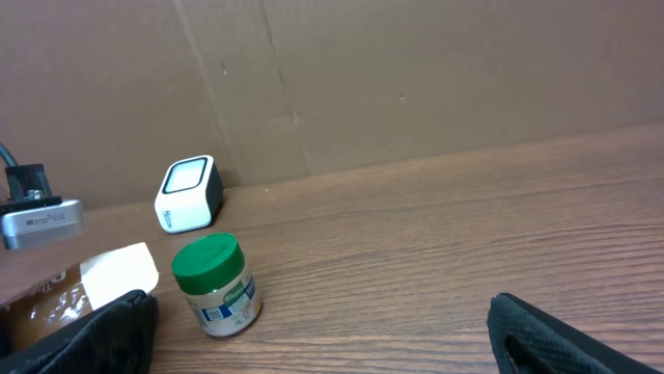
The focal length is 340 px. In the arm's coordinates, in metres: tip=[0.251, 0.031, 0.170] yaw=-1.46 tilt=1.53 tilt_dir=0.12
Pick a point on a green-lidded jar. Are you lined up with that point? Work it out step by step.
Green-lidded jar: at (209, 266)
Going straight down, the gripper lands: below the image
Offset right in the image ≈ -0.137 m
Offset up in the image ≈ 0.170 m
Image right, in the arm's axes = (cos(yaw), sin(yaw)) = (cos(-1.46), sin(-1.46)) = (0.111, -0.994)
Image up, in the arm's axes = (-sin(yaw), cos(yaw)) = (0.994, 0.111)
Move = offset right × image right + offset up × image up = -0.137 × (0.111, -0.994) + 0.170 × (0.994, 0.111) = (0.154, 0.155) m
Goal = tip + move = (0.251, 0.031) + (0.154, 0.155) = (0.405, 0.186) m
Distance to move = √(0.154² + 0.155²) = 0.218 m
Lined up (within 0.02 m)? 0.218 ≥ 0.02, so no
